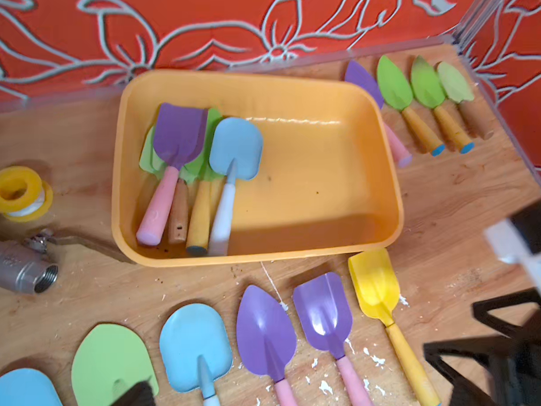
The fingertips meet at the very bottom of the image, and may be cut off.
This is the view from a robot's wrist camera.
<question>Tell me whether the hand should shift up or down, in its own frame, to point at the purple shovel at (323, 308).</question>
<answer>down</answer>
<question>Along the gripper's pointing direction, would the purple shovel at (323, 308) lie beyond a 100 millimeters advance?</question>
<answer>yes</answer>
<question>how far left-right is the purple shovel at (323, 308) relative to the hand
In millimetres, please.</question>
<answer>31 millimeters right</answer>
